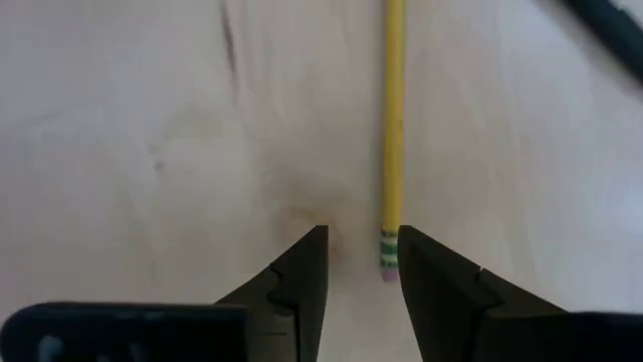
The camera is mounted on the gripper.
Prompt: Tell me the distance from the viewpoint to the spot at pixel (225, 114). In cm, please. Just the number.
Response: 12.3

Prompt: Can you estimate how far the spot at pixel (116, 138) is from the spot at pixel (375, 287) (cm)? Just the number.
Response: 11.7

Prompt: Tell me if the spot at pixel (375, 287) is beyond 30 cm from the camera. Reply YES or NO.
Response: NO

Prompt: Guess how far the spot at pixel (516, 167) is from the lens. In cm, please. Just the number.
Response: 13.9

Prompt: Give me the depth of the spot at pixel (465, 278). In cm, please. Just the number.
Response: 6.9

